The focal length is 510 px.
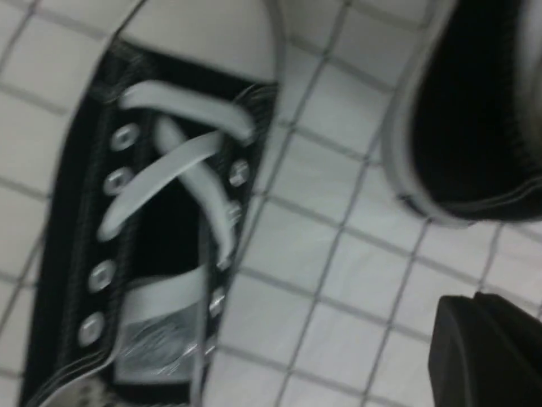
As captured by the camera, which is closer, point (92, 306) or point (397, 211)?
point (92, 306)

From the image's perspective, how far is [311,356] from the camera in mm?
276

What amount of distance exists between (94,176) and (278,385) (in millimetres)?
148

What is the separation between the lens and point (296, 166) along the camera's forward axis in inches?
10.90

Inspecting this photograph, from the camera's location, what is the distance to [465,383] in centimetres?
8.8

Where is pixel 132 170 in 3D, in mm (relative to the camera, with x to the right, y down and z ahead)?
(-53, -12, 197)

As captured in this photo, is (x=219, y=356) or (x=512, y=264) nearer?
(x=219, y=356)

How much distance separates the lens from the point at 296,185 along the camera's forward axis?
0.277 metres

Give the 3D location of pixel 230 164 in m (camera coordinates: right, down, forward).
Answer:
(-0.016, -0.015, 0.202)

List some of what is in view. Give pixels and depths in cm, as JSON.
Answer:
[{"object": "laced sneaker", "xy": [162, 215], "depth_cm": 19.3}]

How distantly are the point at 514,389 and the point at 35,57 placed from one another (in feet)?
0.807

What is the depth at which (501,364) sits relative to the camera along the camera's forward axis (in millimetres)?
89

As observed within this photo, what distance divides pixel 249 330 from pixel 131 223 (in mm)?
106

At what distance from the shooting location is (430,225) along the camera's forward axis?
29.5 centimetres

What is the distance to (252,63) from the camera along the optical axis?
272 mm

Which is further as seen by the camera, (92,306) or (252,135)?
(252,135)

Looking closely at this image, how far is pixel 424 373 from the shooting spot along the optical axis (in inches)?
11.48

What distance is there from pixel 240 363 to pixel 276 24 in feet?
0.594
